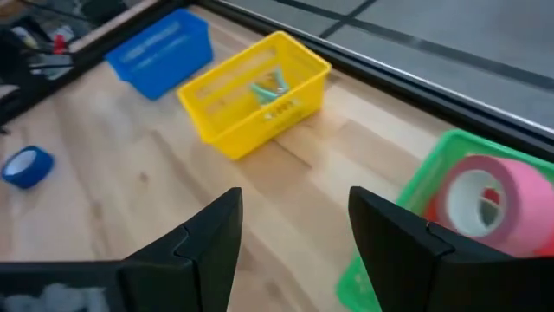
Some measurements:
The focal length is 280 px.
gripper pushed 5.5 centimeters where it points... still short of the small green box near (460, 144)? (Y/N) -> Y.
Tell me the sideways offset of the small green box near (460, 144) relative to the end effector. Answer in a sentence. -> Seen from the wrist camera, the small green box near (460, 144) is offset from the fingertips by 5.0 inches right.
